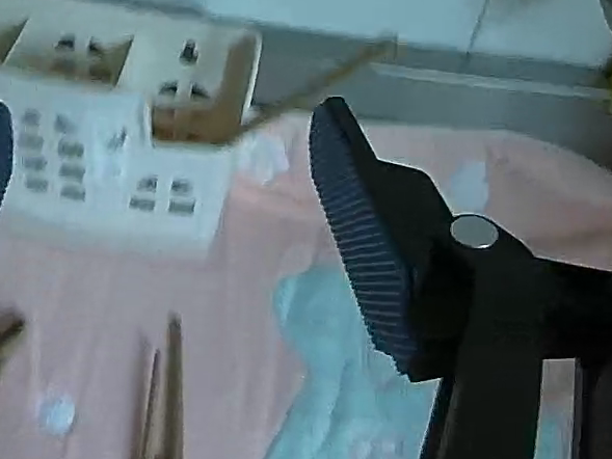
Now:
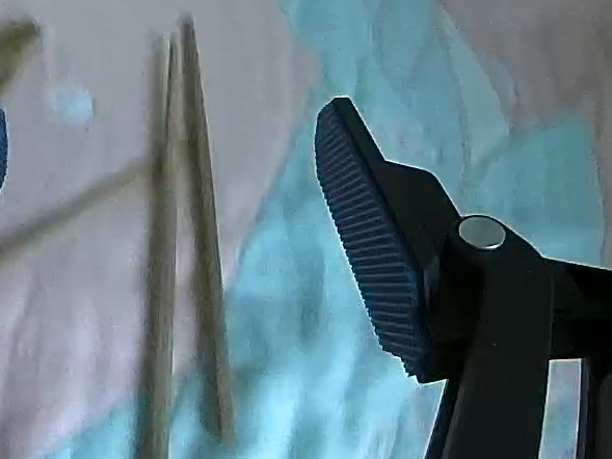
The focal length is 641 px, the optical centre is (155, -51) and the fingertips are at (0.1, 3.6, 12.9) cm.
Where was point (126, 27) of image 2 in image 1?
[112, 328]
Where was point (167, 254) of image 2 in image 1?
out of view
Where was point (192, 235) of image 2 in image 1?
out of view
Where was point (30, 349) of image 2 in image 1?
out of view
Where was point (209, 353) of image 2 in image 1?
out of view
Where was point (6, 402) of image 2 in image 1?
out of view
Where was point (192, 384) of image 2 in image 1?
out of view
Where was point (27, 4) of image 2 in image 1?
[14, 292]
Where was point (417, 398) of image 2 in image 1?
out of view
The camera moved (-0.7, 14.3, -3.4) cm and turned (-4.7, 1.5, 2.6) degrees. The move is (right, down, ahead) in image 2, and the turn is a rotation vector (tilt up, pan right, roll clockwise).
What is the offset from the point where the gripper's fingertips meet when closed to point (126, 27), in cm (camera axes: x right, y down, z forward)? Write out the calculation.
Same point in image 1: (112, 328)
Lens distortion: too large to triangulate
Depth: about 37.0 cm
Right of the camera = (x - centre x) * depth / focal length = (126 - 155) * 37.0 / 641 = -1.7 cm
Down from the camera = (y - centre y) * depth / focal length = (27 - (-51)) * 37.0 / 641 = 4.5 cm
From the fingertips = (right, down, depth) - fingertips = (-1.7, 4.5, 37.0) - (0.1, 3.6, 12.9) = (-1.8, 0.9, 24.1) cm
Between the fingers? no
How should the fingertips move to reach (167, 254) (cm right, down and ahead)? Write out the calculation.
Same point in image 1: out of view, so can't triangulate
Depth: about 24.6 cm
Right of the camera: about 0.5 cm
Down from the camera: about 12.8 cm
From the fingertips = (right, down, depth) - fingertips = (0.5, 12.8, 24.6) - (0.1, 3.6, 12.9) = (0.4, 9.2, 11.7) cm
Between the fingers? no
